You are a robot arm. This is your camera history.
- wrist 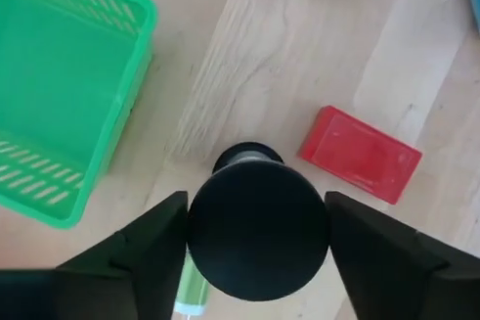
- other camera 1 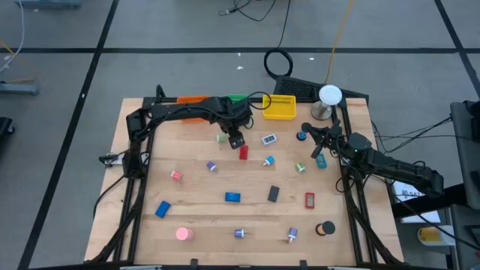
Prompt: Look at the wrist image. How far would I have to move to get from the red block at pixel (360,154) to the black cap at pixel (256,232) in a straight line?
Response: 0.109 m

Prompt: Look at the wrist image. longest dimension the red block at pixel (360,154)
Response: 0.062 m

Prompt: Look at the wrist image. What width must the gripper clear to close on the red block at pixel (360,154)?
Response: 0.033 m

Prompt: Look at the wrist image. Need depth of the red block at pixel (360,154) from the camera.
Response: 0.178 m

